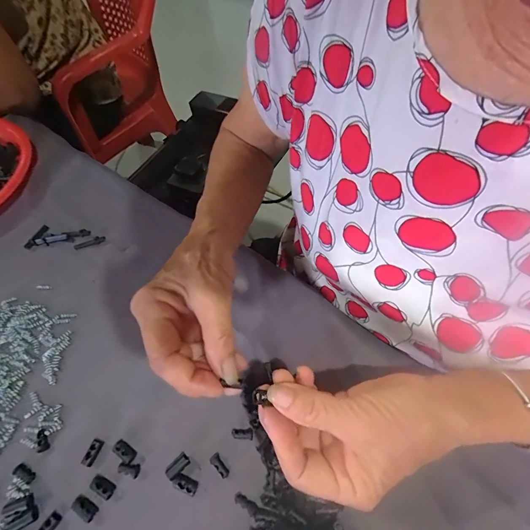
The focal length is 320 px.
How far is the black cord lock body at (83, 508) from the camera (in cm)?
24.3
